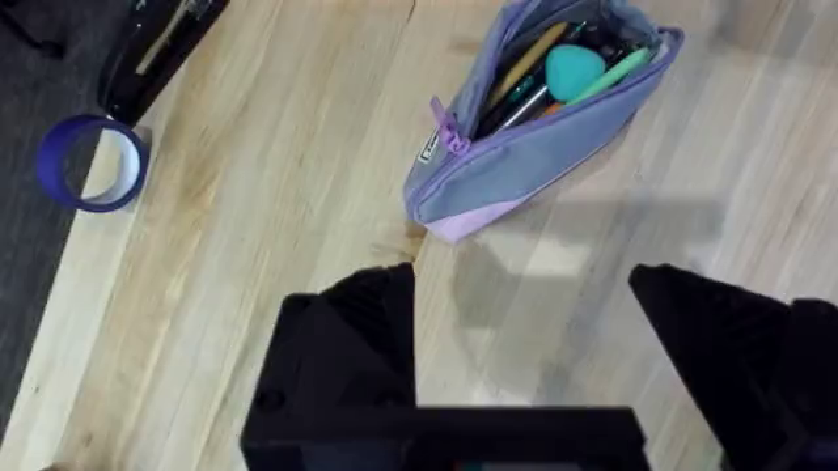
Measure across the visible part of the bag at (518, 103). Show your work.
Actual span ≈ 10.0 cm
Opposite edges: (473, 69), (588, 156)
Span in the image = √((588 - 473)² + (156 - 69)²) = 144 px
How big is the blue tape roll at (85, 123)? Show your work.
Actual span ≈ 9.4 cm
Opposite edges: (77, 208), (107, 117)
Span in the image = √((107 - 77)² + (208 - 117)²) = 96 px
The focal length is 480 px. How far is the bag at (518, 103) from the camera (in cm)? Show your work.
Distance from the camera = focal length · actual span / span in the image = 480 · 10.0 / 144 = 33.3 cm
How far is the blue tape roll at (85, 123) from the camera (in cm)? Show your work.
Distance from the camera = focal length · actual span / span in the image = 480 · 9.4 / 96 = 47.0 cm
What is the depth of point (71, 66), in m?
1.825
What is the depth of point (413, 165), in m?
0.387
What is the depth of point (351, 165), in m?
0.446
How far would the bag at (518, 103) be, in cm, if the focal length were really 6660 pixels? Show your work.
Distance from the camera = focal length · actual span / span in the image = 6660 · 10.0 / 144 = 462.5 cm
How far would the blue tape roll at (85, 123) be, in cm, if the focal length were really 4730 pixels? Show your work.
Distance from the camera = focal length · actual span / span in the image = 4730 · 9.4 / 96 = 463.1 cm
